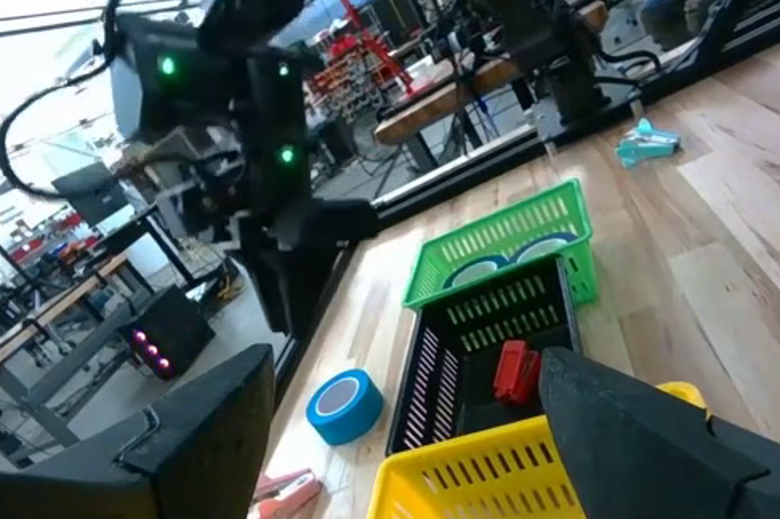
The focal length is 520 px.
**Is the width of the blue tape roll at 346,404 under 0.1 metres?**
Yep.

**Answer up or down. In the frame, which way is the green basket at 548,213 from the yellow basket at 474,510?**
Up.

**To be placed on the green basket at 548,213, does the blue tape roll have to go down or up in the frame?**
Up.

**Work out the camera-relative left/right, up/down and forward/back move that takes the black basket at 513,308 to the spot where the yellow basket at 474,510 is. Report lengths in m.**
Left 0.052 metres, down 0.103 metres, back 0.111 metres.

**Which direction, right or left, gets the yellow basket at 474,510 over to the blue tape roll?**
Left.

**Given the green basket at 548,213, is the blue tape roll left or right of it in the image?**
Left.

